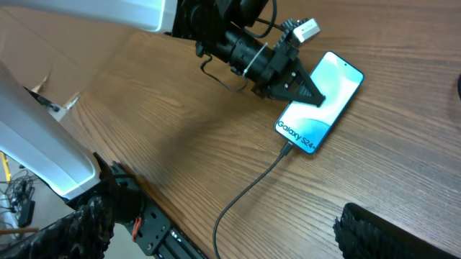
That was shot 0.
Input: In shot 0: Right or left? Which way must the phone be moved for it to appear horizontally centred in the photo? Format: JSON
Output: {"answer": "left"}
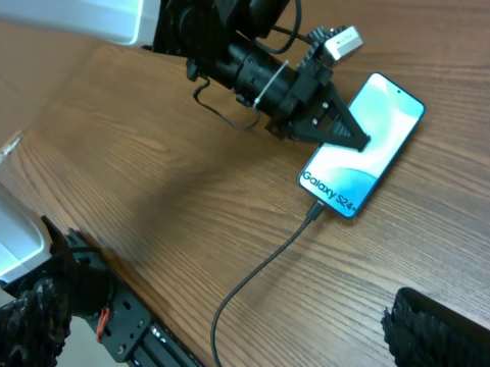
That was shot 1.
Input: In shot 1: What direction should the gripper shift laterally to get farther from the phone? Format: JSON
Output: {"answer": "left"}
